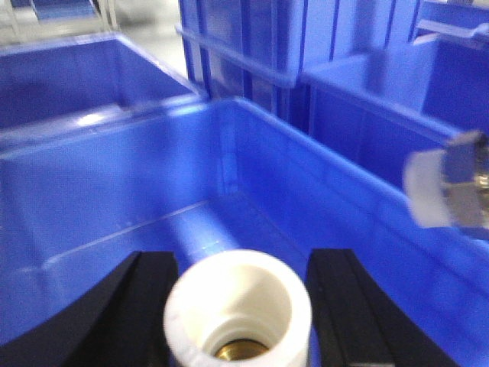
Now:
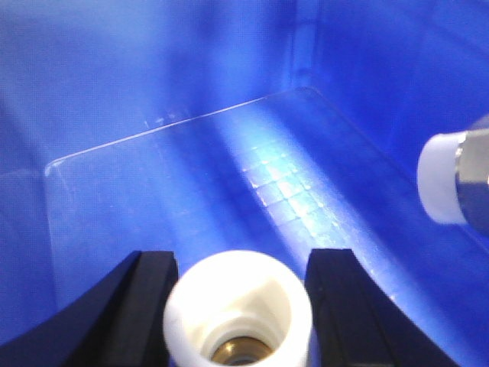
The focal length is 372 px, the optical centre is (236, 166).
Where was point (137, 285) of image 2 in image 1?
on the gripper
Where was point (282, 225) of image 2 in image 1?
hidden
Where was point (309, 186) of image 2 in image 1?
hidden
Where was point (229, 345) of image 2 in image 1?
moved
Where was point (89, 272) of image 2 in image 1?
hidden
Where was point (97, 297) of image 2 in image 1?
on the gripper
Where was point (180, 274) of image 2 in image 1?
hidden
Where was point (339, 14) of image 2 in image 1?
[246, 147]
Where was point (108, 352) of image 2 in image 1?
on the gripper
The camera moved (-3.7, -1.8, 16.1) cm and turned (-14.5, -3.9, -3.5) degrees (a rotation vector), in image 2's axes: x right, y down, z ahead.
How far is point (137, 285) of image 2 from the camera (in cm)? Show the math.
In image 1: it moves with the camera, so can't triangulate
Depth by eye ≈ 9.3 cm
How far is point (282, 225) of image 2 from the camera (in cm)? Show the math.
In image 1: hidden, so can't triangulate
Depth by eye ≈ 29.9 cm
